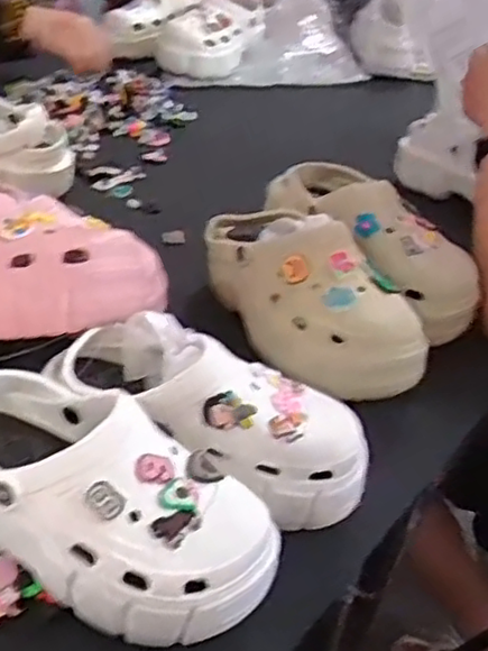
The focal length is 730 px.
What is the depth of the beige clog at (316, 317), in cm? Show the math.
Endpoints: (240, 214), (389, 398)
Actual span ≈ 21.9 cm
Apparent span = √((389 - 240)² + (398 - 214)²) = 237 px
Depth = focal length · actual span / apparent span = 730 · 21.9 / 237 = 67.5 cm
